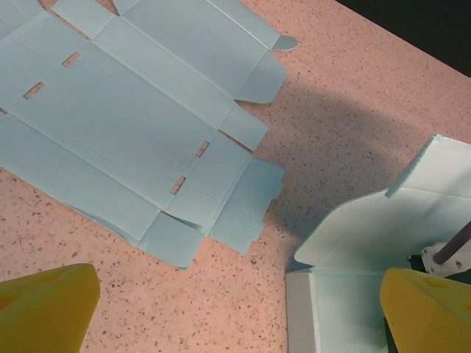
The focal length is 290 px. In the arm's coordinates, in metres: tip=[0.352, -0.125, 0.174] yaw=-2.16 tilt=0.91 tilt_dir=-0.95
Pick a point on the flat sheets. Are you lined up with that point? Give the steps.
Flat sheets: at (132, 125)
Going straight down, the gripper lands at: (158, 282)
Error right in the picture ≈ -0.037 m
Error up in the picture ≈ 0.136 m
Picture right, in the arm's axes = (cos(yaw), sin(yaw)) = (cos(-2.16), sin(-2.16)) = (-0.556, -0.831)
Picture up, in the arm's axes = (-sin(yaw), cos(yaw)) = (0.831, -0.556)
Move = error right × picture right + error up × picture up = -0.037 × (-0.556, -0.831) + 0.136 × (0.831, -0.556) = (0.134, -0.045) m
Target = tip + move = (0.352, -0.125) + (0.134, -0.045) = (0.486, -0.170) m
Length of the move = √(0.134² + (-0.045)²) = 0.141 m
Lined up (within 0.02 m)? 0.141 ≥ 0.02, so no
